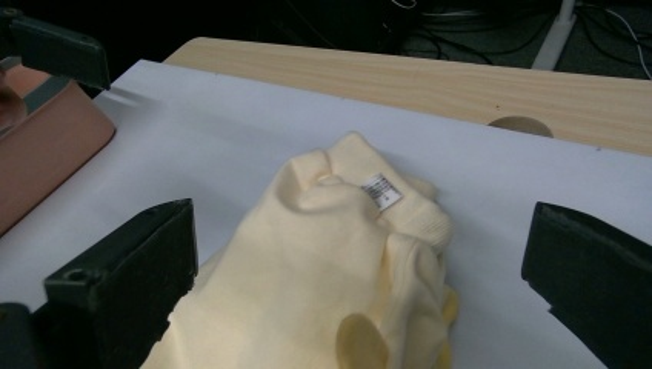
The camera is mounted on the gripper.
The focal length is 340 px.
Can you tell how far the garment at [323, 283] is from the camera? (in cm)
14.4
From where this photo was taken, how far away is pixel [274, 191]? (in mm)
180
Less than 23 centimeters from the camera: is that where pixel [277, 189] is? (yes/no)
yes
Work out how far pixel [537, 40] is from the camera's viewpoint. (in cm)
126.9
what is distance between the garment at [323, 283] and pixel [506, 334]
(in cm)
9.7
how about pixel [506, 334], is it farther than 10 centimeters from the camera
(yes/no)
yes
